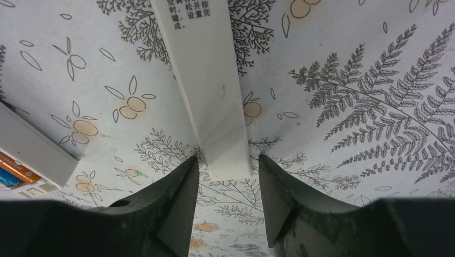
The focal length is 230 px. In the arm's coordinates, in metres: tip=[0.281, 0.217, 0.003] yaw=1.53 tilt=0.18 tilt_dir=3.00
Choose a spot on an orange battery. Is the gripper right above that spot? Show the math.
Orange battery: at (26, 175)
Going straight down, the gripper lands at: (228, 159)
Error right in the image ≈ -0.109 m
Error up in the image ≈ 0.014 m (measured parallel to the ground, though from here the point appears below the landing spot)
Image right, in the arm's axes = (cos(yaw), sin(yaw)) = (cos(1.53), sin(1.53)) = (0.041, 0.999)
Image up, in the arm's axes = (-sin(yaw), cos(yaw)) = (-0.999, 0.041)
Move = error right × image right + error up × image up = -0.109 × (0.041, 0.999) + 0.014 × (-0.999, 0.041) = (-0.018, -0.108) m
Goal = tip + move = (0.281, 0.217) + (-0.018, -0.108) = (0.263, 0.109) m
Distance to move = √((-0.018)² + (-0.108)²) = 0.109 m
Lined up (within 0.02 m)? 0.109 ≥ 0.02, so no
